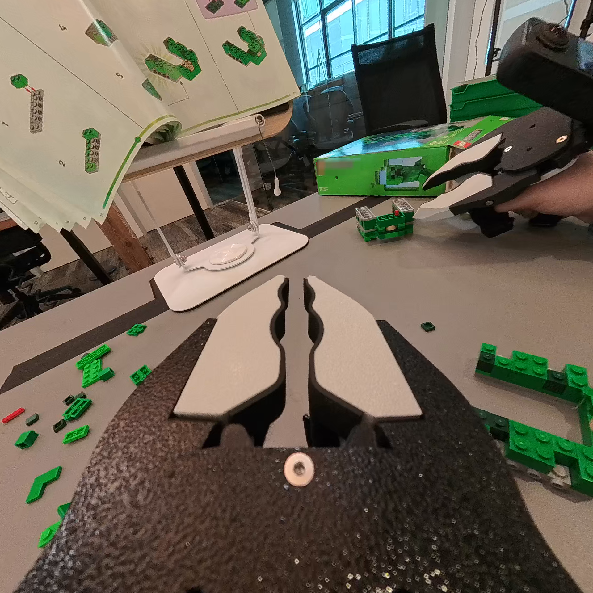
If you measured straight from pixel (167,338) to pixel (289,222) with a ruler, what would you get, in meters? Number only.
0.307
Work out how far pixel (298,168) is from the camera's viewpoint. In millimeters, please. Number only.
3527
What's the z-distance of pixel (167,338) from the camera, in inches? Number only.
10.8
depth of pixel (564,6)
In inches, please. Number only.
99.8
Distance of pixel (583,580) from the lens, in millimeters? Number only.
96
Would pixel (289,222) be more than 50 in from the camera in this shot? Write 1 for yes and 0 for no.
0
